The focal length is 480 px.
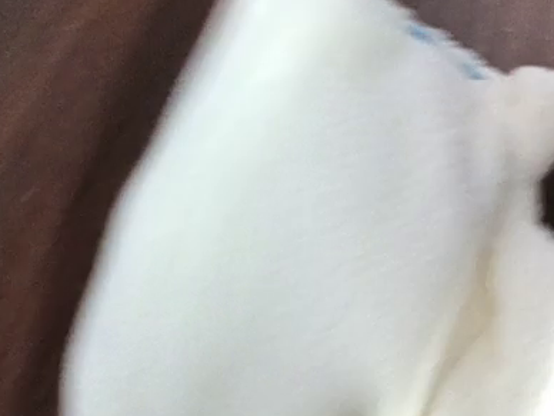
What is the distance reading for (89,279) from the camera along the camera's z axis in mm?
111

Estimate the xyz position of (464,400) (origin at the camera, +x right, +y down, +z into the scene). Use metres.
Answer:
(0.053, 0.055, 0.122)

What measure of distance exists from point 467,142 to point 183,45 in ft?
0.277

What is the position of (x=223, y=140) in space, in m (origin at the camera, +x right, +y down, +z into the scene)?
(-0.013, -0.017, 0.119)

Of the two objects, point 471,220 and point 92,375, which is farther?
point 471,220

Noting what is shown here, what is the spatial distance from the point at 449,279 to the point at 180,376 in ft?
0.253

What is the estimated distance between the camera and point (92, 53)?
11.5 centimetres

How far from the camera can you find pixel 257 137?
12.1cm

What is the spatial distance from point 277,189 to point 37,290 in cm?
6.5

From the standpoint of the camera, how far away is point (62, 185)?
0.111 meters

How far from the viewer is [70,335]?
0.108 m

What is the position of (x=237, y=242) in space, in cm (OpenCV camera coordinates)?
(-1.0, 0.8, 11.7)

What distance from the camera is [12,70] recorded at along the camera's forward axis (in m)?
0.109

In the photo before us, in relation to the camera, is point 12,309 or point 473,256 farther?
point 473,256

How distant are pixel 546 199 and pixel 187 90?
0.102 metres

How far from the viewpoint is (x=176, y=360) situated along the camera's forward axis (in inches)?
4.36

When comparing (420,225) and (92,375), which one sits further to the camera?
(420,225)

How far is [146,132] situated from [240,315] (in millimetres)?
51

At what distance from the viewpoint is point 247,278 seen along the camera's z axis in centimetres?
11.6

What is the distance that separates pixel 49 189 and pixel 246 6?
6.9cm

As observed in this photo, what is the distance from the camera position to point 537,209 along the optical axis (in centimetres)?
12.1
